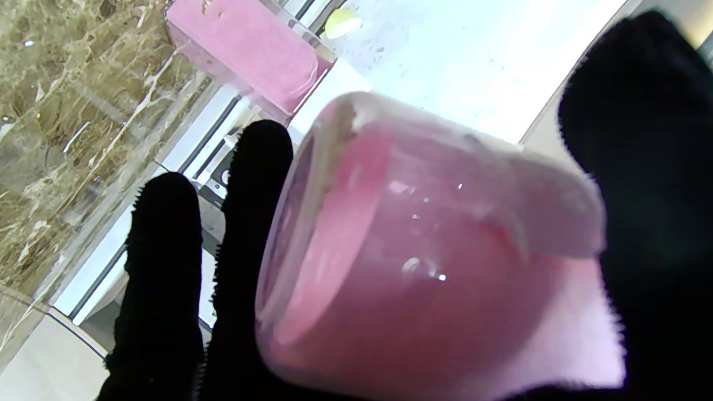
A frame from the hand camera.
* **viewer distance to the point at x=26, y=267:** 30.5 cm
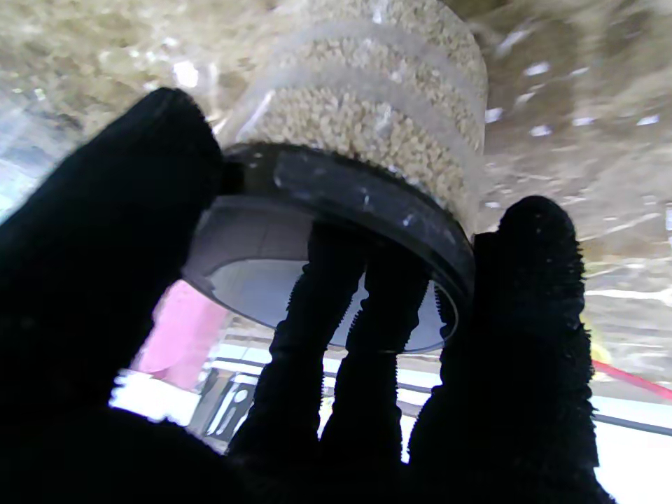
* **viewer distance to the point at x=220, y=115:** 18.7 cm
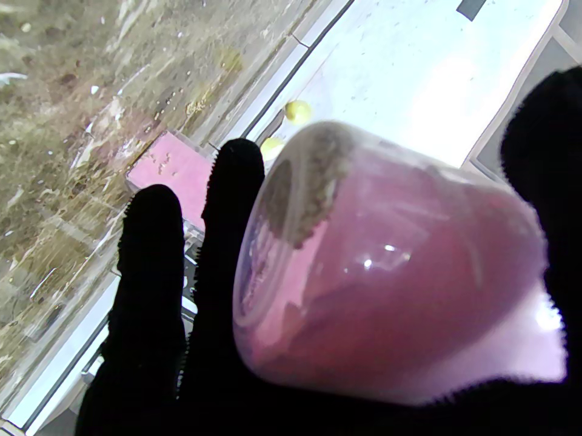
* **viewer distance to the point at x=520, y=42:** 57.1 cm
